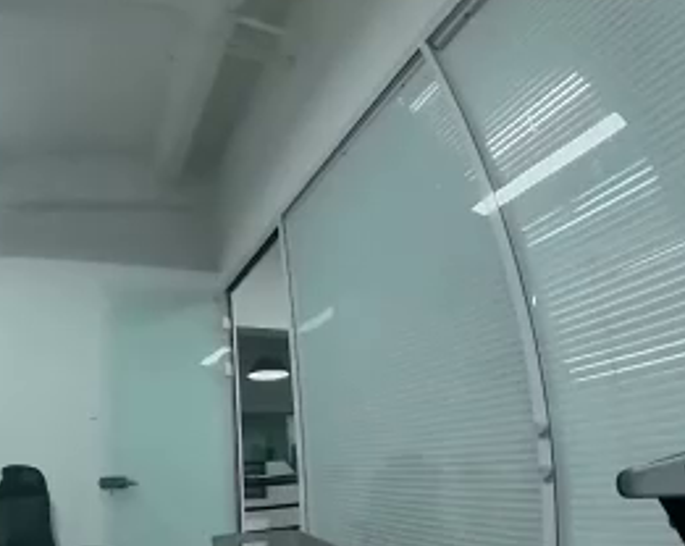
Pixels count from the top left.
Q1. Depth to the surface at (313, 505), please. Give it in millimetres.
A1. 1568 mm

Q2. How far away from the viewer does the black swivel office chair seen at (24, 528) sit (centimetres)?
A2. 133.2 cm

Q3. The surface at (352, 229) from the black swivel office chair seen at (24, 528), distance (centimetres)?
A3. 226.8 cm

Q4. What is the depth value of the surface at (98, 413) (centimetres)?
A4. 206.0 cm

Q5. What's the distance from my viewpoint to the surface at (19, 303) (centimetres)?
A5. 206.9 cm

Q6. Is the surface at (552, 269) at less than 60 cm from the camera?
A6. No

